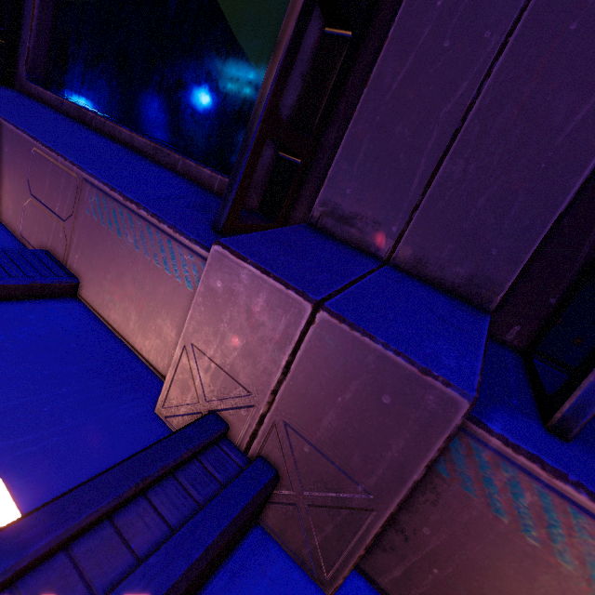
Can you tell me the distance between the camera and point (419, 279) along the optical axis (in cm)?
120

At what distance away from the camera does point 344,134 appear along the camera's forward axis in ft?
4.33

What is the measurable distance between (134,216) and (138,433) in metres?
0.95

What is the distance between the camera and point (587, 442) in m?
0.83

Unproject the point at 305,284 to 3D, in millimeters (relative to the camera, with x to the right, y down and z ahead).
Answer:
(24, -41, 903)

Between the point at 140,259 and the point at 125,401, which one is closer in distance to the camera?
the point at 125,401

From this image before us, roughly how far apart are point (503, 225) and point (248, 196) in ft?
4.13

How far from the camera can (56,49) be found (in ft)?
9.55

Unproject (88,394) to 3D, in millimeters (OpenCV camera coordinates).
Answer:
(-806, 375, 1149)

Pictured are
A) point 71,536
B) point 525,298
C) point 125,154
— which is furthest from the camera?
point 125,154

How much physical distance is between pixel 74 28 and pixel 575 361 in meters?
4.39

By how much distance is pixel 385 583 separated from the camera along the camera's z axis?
93cm

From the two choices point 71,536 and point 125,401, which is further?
point 125,401

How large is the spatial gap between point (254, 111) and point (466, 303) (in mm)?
1127

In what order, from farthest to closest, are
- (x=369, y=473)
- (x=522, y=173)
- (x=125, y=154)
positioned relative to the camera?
(x=125, y=154) > (x=522, y=173) > (x=369, y=473)

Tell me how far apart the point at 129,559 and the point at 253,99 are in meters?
2.19

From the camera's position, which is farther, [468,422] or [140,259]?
[140,259]

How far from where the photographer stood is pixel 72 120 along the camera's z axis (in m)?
2.48

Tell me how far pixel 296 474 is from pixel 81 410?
0.81 meters

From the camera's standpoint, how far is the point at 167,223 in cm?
130

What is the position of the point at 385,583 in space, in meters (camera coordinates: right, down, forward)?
(0.28, 0.90, 0.93)

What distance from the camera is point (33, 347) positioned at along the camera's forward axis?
124 centimetres

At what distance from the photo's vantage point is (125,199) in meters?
1.42
